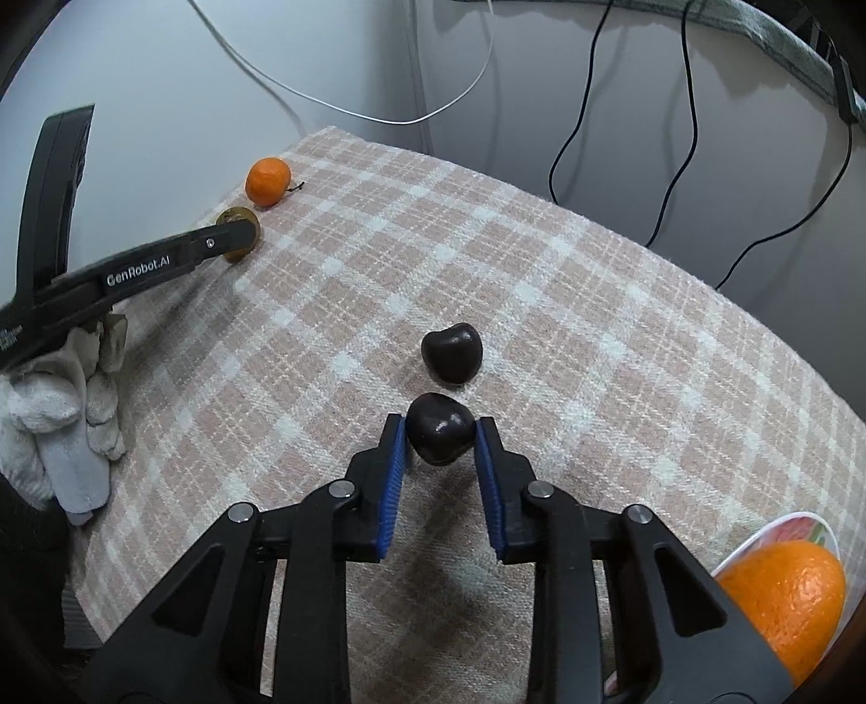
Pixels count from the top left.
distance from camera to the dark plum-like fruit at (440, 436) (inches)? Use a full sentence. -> Relative to the camera, the dark plum-like fruit at (440, 436) sits at a depth of 4.4 inches.
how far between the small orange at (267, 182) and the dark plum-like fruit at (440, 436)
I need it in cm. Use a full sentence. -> Going straight from the small orange at (267, 182) to the dark plum-like fruit at (440, 436) covers 20.9 centimeters.
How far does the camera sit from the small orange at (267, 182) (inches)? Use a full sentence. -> The small orange at (267, 182) lies at roughly 7.7 inches from the camera.
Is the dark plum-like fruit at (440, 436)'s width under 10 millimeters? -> Nope.
